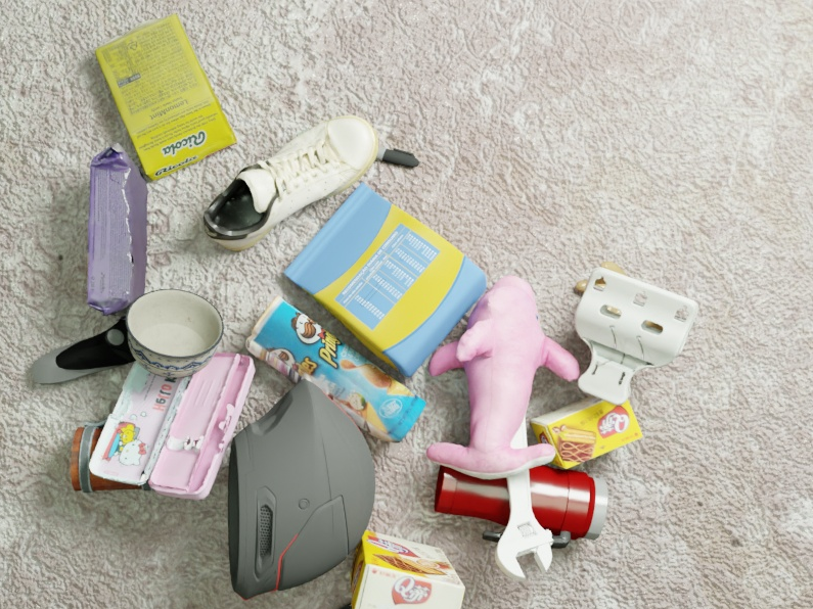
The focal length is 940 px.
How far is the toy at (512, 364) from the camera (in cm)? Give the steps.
Edges: (505, 275), (505, 477)
Actual span parallel to the image plane ≈ 24.0 cm
Span in the image = 477 − 275 = 202 px
Distance = focal length × actual span ÷ span in the image = 940 × 24.0 ÷ 202 = 111.7 cm
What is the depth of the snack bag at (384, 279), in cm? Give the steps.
Edges: (326, 222), (451, 331)
Actual span parallel to the image plane ≈ 20.5 cm
Span in the image = √((451 − 326)² + (331 − 222)²) = 166 px
Distance = focal length × actual span ÷ span in the image = 940 × 20.5 ÷ 166 = 116.1 cm
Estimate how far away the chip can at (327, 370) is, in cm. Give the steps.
Edges: (258, 318), (412, 427)
Actual span parallel to the image plane ≈ 23.3 cm
Span in the image = √((412 − 258)² + (427 − 318)²) = 189 px
Distance = focal length × actual span ÷ span in the image = 940 × 23.3 ÷ 189 = 115.9 cm
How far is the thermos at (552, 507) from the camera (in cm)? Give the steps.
Edges: (436, 482), (606, 511)
Actual span parallel to the image plane ≈ 21.0 cm
Span in the image = √((606 − 436)² + (511 − 482)²) = 172 px
Distance = focal length × actual span ÷ span in the image = 940 × 21.0 ÷ 172 = 114.8 cm
